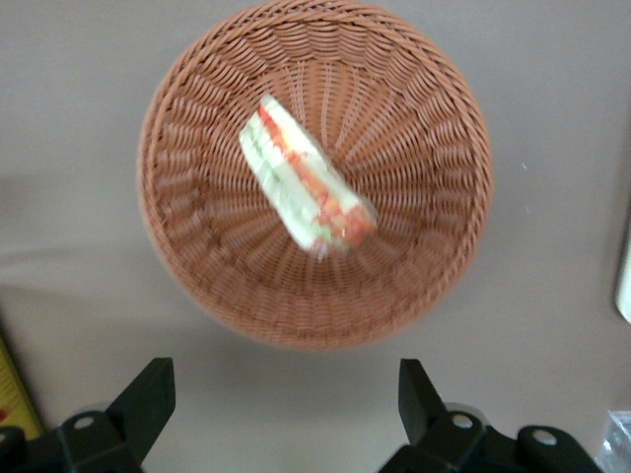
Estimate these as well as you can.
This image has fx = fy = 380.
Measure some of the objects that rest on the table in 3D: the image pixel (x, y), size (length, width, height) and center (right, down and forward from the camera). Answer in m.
clear plastic package: [318, 210], [0.117, 0.050, 0.133], [-0.012, -0.051, 0.301] m

